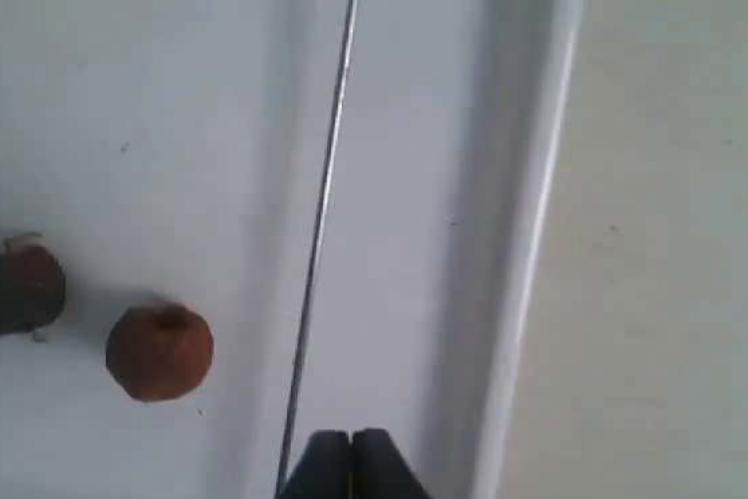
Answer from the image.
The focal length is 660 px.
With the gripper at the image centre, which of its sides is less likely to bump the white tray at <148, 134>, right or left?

right

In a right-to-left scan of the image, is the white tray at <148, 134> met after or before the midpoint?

after

